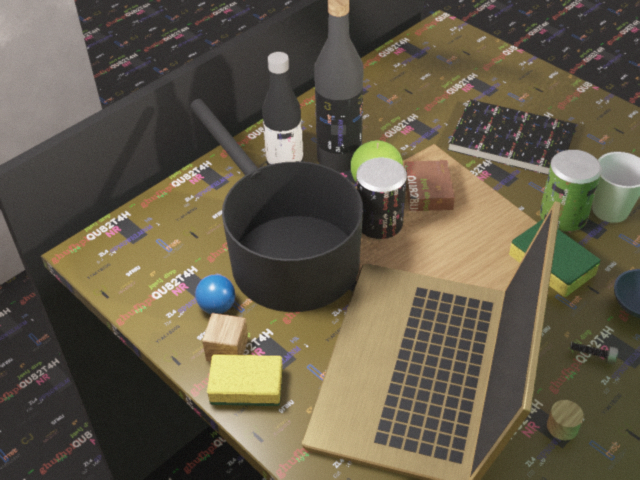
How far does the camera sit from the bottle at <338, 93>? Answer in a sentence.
The bottle at <338, 93> is at a depth of 1.33 m.

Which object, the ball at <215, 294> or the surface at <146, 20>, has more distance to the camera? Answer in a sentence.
Of the ball at <215, 294> and the surface at <146, 20>, the one with the larger depth is the surface at <146, 20>.

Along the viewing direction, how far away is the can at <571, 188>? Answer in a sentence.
The distance from the camera to the can at <571, 188> is 1.27 m.

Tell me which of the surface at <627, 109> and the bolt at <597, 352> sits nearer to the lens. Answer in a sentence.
Out of the surface at <627, 109> and the bolt at <597, 352>, closest to the camera is the bolt at <597, 352>.

